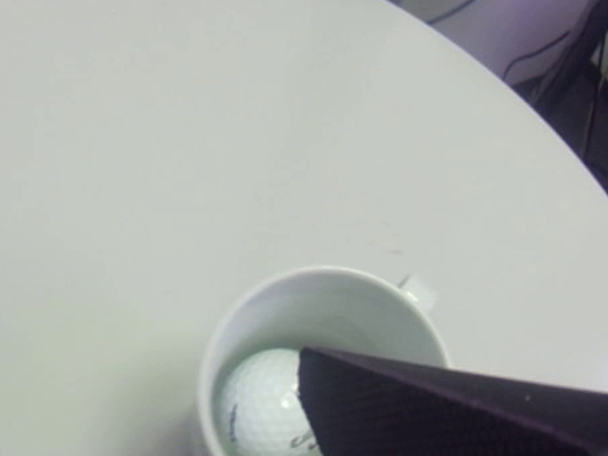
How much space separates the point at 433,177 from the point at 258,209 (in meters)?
0.113

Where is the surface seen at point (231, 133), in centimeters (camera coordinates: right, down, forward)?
(-4.0, -5.3, 34.0)

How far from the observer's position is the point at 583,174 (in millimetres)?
406

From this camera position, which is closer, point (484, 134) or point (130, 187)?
point (130, 187)

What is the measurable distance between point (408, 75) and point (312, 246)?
0.513 feet

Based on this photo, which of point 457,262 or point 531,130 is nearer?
point 457,262

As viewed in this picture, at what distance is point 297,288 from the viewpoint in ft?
0.649

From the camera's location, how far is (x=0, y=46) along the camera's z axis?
33.1 cm

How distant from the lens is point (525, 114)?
1.377ft

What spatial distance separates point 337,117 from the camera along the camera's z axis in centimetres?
36.7

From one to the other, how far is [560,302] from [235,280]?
0.648 ft

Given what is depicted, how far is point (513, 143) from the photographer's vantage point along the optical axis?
0.400 meters

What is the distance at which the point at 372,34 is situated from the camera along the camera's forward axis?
0.417 m

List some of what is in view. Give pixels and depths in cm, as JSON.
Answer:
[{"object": "golf ball", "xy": [265, 404], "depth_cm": 19.7}, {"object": "cup", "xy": [325, 278], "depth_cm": 19.8}]

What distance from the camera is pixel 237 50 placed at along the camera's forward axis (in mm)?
374

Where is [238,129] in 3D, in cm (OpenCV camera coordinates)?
(-3.6, -5.6, 34.3)

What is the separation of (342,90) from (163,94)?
4.43 inches

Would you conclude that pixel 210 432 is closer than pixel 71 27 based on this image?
Yes
